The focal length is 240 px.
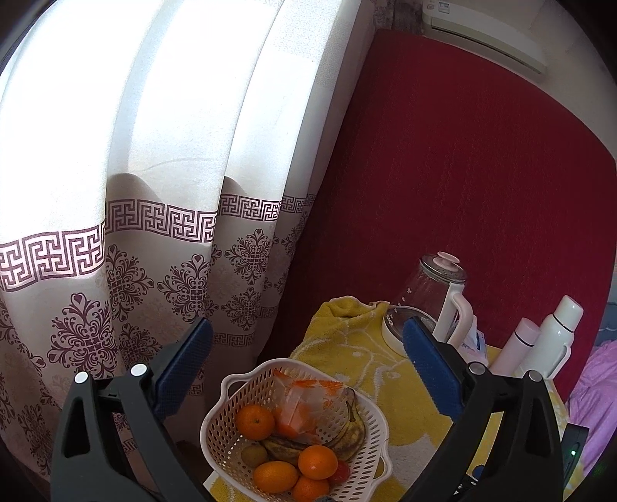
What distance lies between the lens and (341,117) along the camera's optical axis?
0.88m

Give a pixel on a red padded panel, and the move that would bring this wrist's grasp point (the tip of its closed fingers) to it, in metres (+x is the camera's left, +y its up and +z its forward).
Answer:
(463, 174), offset (-0.624, 0.345, 0.623)

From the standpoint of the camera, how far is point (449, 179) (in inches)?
30.49

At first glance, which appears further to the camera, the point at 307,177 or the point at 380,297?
the point at 380,297

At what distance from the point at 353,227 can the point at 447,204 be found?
392 millimetres

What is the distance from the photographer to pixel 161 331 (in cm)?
38.4

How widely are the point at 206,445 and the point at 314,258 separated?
86.5cm

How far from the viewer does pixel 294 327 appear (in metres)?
1.04

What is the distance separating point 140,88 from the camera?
0.21 m

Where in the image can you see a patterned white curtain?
[154, 155]

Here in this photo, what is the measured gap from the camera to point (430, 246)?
0.81 m

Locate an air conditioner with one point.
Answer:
(485, 30)

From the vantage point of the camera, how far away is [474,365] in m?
0.06

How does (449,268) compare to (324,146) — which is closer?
(449,268)

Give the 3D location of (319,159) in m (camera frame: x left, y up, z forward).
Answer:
(-0.049, 0.337, 0.815)

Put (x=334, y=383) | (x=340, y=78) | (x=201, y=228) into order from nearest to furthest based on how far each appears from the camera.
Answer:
(x=334, y=383) < (x=201, y=228) < (x=340, y=78)

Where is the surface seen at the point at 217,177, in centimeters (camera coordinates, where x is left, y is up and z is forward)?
(13.1, 11.1, 32.2)

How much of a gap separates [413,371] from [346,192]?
714 mm

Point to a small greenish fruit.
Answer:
(254,455)

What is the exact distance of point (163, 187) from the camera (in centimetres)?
29.7

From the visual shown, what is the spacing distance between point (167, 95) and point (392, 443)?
1.885ft
